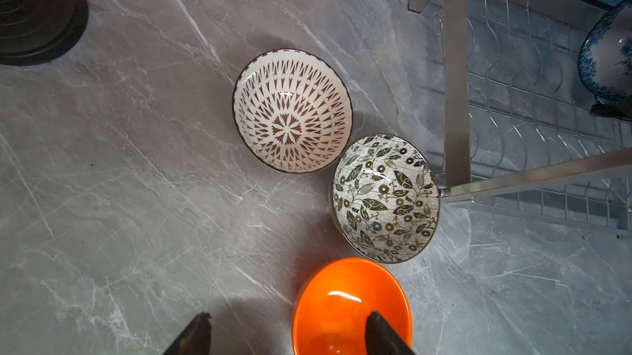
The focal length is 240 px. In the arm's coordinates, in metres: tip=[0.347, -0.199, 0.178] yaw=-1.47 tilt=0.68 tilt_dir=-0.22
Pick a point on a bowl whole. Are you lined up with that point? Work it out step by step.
Bowl whole: at (291, 98)
Spot straight below the gripper: (251, 270)
Gap right in the image ≈ 0.036 m
Gap up in the image ≈ 0.171 m
Image right, in the arm's axes = (cos(yaw), sin(yaw)) = (cos(-1.47), sin(-1.47)) = (0.101, -0.995)
Image up, in the arm's axes = (-sin(yaw), cos(yaw)) = (0.995, 0.101)
Move = gap right * image right + gap up * image up = 0.036 * (0.101, -0.995) + 0.171 * (0.995, 0.101) = (0.174, -0.019) m
Goal = tip + move = (0.347, -0.199) + (0.174, -0.019) = (0.521, -0.218) m
Length of the move = sqrt(0.174^2 + (-0.019)^2) = 0.175 m
Lined up (within 0.02 m)? 0.175 >= 0.02, so no
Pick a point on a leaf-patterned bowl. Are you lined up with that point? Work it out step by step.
Leaf-patterned bowl: at (384, 189)
Spot straight below the gripper: (251, 270)
Gap right in the image ≈ 0.149 m
Gap up in the image ≈ 0.081 m
Image right, in the arm's axes = (cos(yaw), sin(yaw)) = (cos(-1.47), sin(-1.47)) = (0.101, -0.995)
Image up, in the arm's axes = (-sin(yaw), cos(yaw)) = (0.995, 0.101)
Move = gap right * image right + gap up * image up = 0.149 * (0.101, -0.995) + 0.081 * (0.995, 0.101) = (0.096, -0.140) m
Goal = tip + move = (0.347, -0.199) + (0.096, -0.140) = (0.443, -0.339) m
Length of the move = sqrt(0.096^2 + (-0.140)^2) = 0.170 m
Lined up (within 0.02 m)? 0.170 >= 0.02, so no
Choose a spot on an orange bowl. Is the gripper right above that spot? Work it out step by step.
Orange bowl: at (353, 288)
Spot straight below the gripper: (251, 270)
Gap right in the image ≈ 0.097 m
Gap up in the image ≈ -0.015 m
Image right, in the arm's axes = (cos(yaw), sin(yaw)) = (cos(-1.47), sin(-1.47)) = (0.101, -0.995)
Image up, in the arm's axes = (-sin(yaw), cos(yaw)) = (0.995, 0.101)
Move = gap right * image right + gap up * image up = 0.097 * (0.101, -0.995) + (-0.015) * (0.995, 0.101) = (-0.005, -0.098) m
Goal = tip + move = (0.347, -0.199) + (-0.005, -0.098) = (0.342, -0.297) m
Length of the move = sqrt((-0.005)^2 + (-0.098)^2) = 0.098 m
Lined up (within 0.02 m)? 0.098 >= 0.02, so no
